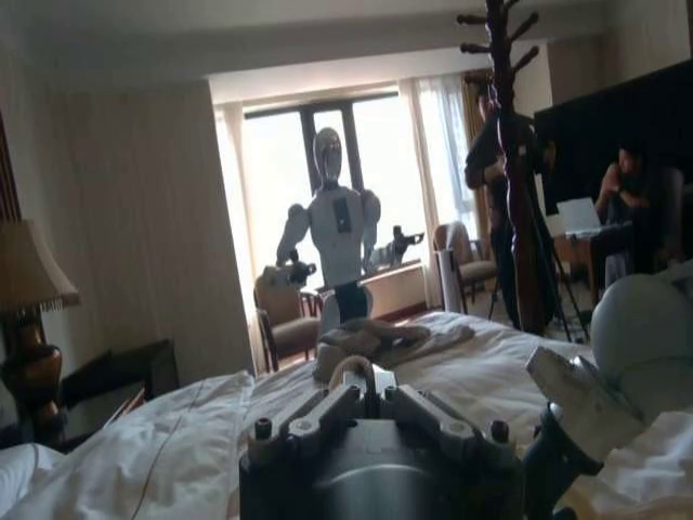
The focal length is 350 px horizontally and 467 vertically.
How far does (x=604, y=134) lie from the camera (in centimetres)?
370.2

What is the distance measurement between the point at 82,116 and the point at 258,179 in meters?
1.839

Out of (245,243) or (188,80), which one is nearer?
(188,80)

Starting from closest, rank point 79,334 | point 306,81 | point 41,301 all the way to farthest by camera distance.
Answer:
1. point 41,301
2. point 79,334
3. point 306,81

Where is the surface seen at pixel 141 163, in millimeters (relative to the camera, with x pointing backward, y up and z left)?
(-3044, 657, 1826)

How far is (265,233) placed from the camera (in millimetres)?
4317

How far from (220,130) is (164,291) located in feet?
5.096

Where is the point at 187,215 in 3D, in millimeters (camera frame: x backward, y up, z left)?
(-3172, 331, 1476)

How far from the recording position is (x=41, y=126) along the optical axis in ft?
8.094

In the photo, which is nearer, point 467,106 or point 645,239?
point 645,239

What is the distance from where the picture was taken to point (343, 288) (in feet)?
6.199

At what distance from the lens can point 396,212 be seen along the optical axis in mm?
4971

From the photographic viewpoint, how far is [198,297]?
10.340ft

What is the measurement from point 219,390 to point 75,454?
447mm

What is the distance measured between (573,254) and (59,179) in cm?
442.8

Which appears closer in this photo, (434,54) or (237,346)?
(237,346)

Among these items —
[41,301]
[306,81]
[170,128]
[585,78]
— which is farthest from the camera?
[585,78]

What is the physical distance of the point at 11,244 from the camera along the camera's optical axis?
5.027 feet

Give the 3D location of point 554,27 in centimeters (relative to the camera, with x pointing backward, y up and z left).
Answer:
(-411.4, 208.4, -239.7)

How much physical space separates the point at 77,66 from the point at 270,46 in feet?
5.064

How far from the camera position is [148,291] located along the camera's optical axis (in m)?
3.018

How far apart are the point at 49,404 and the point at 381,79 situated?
3.839 m

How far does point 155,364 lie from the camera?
242.4 centimetres
